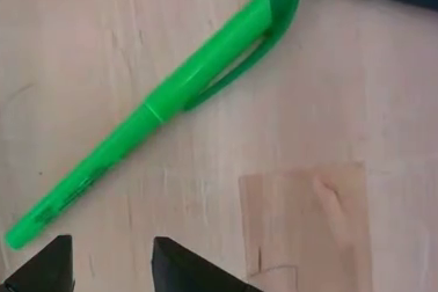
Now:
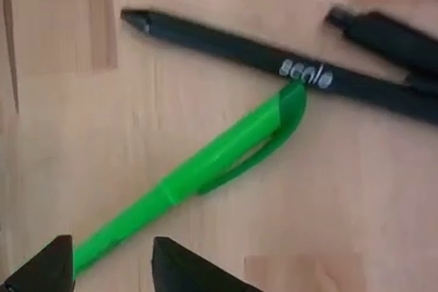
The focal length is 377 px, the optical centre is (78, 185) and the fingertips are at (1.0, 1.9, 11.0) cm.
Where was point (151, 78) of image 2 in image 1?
out of view
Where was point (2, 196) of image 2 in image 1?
out of view
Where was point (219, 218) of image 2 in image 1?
[209, 135]
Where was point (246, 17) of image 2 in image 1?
out of view
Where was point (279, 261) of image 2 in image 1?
[275, 177]
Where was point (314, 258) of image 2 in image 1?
[312, 171]
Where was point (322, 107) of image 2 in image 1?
[316, 0]
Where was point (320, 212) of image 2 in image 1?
[317, 120]
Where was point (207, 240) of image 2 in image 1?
[198, 160]
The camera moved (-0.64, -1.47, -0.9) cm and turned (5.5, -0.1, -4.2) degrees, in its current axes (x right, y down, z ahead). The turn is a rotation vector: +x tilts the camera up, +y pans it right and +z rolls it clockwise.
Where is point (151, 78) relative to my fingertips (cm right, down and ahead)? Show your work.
Same point in image 1: out of view, so can't triangulate
Estimated depth ≈ 15.5 cm
Right of the camera = (x − centre x) × depth / focal length = (151 − 78) × 15.5 / 377 = 3.0 cm
Down from the camera = (y − centre y) × depth / focal length = (78 − 185) × 15.5 / 377 = -4.4 cm
From the fingertips = (right, down, depth) − fingertips = (3.0, -4.4, 15.5) − (1.0, 1.9, 11.0) = (2.0, -6.3, 4.5) cm
Between the fingers? no
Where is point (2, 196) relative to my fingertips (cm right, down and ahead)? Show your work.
Same point in image 1: out of view, so can't triangulate
Estimated depth ≈ 16.6 cm
Right of the camera = (x − centre x) × depth / focal length = (2 − 78) × 16.6 / 377 = -3.3 cm
Down from the camera = (y − centre y) × depth / focal length = (196 − 185) × 16.6 / 377 = 0.5 cm
From the fingertips = (right, down, depth) − fingertips = (-3.3, 0.5, 16.6) − (1.0, 1.9, 11.0) = (-4.3, -1.4, 5.6) cm
Between the fingers? no
